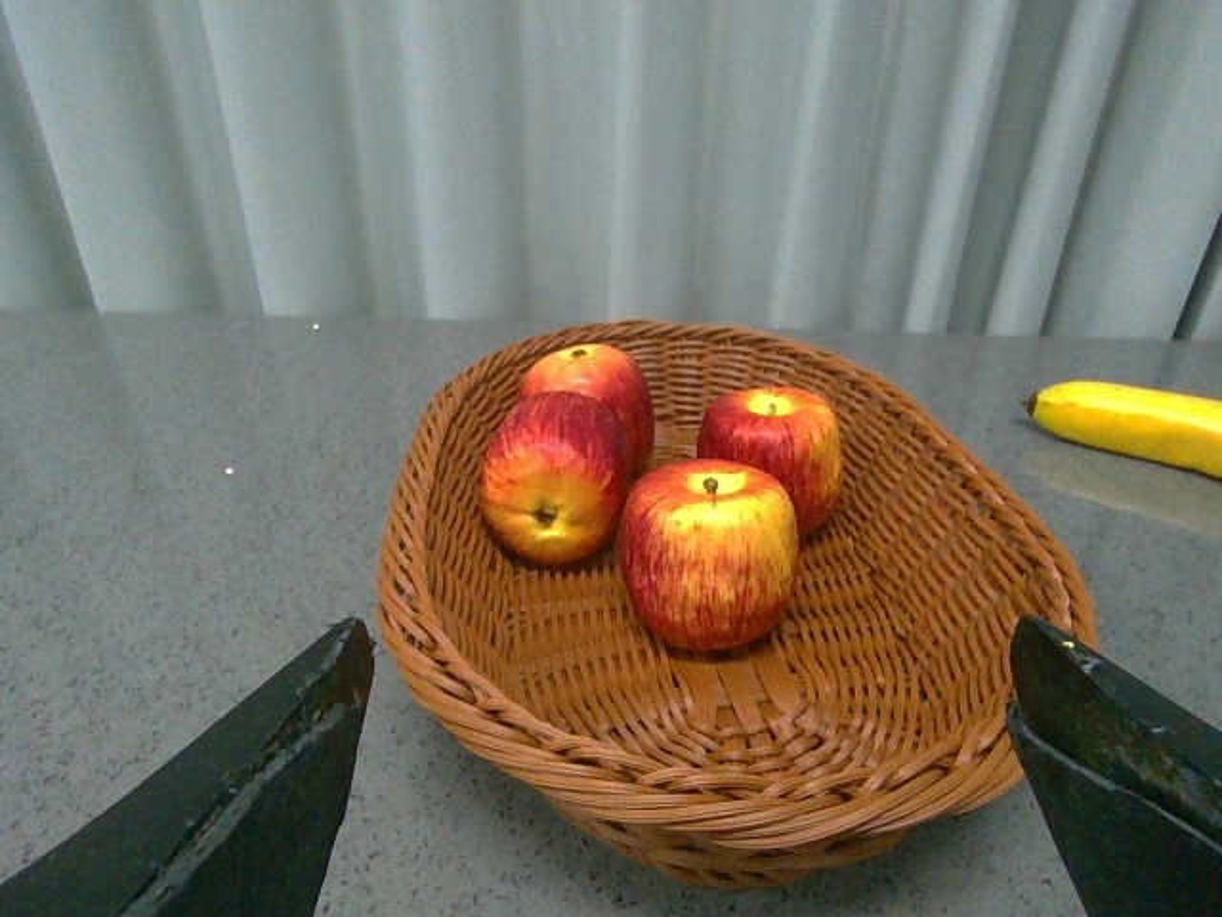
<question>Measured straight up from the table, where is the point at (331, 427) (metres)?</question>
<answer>approximately 0.000 meters</answer>
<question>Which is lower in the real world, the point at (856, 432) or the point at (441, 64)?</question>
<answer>the point at (856, 432)</answer>
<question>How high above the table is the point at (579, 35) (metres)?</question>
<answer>approximately 0.221 meters</answer>
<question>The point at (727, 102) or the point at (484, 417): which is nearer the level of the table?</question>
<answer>the point at (484, 417)</answer>
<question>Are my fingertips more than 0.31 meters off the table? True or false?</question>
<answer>false</answer>
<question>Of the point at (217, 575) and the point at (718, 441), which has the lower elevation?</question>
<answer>the point at (217, 575)</answer>
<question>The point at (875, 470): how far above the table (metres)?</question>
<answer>approximately 0.039 meters</answer>
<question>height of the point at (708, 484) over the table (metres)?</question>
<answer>approximately 0.073 meters</answer>
